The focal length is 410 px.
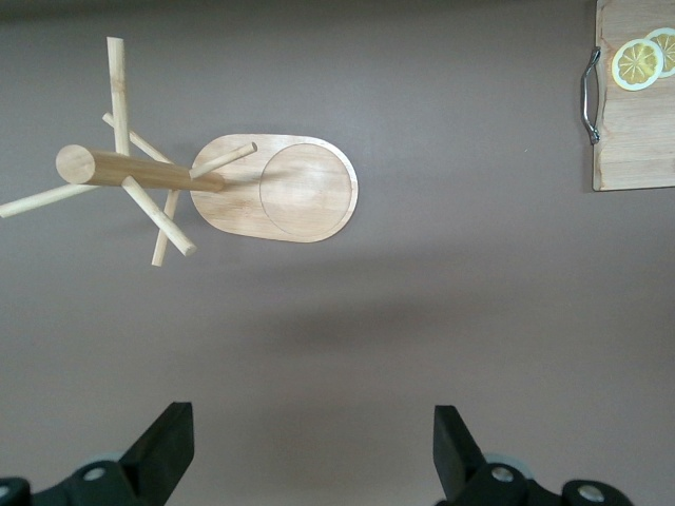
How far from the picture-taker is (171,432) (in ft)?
0.427

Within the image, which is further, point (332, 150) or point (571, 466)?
point (571, 466)

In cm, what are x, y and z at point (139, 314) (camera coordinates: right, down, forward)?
(-28.0, 8.0, 56.7)

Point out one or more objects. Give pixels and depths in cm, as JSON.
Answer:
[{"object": "rack", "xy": [277, 190], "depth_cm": 53.5}]

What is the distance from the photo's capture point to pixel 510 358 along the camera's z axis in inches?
22.61

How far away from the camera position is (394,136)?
0.529 m

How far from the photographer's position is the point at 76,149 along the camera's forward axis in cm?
24.9

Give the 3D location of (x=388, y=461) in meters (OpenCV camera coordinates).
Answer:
(0.071, 0.301, 0.599)

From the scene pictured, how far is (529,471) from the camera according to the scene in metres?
0.599

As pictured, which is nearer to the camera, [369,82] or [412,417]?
[369,82]

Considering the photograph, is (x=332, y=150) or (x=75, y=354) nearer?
(x=332, y=150)

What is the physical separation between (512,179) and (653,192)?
0.190 m

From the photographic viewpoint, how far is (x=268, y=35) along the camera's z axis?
511mm

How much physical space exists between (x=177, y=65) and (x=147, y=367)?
41.1 cm

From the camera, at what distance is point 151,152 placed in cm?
44.7

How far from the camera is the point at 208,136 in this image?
1.738 ft

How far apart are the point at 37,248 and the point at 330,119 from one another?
43.4 cm

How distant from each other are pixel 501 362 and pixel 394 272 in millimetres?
200
